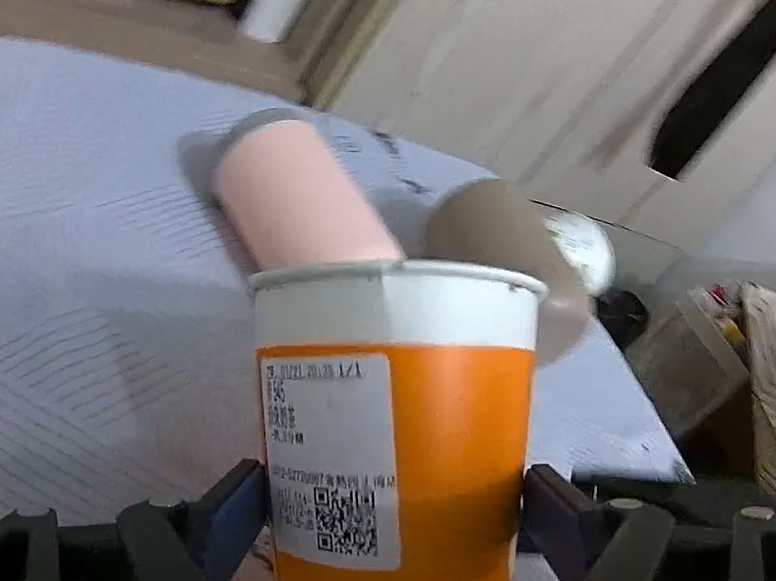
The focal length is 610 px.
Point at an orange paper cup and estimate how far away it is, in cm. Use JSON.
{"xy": [393, 372], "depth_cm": 11.6}
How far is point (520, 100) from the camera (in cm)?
79.3
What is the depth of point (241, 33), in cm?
68.9
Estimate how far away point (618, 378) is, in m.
0.45
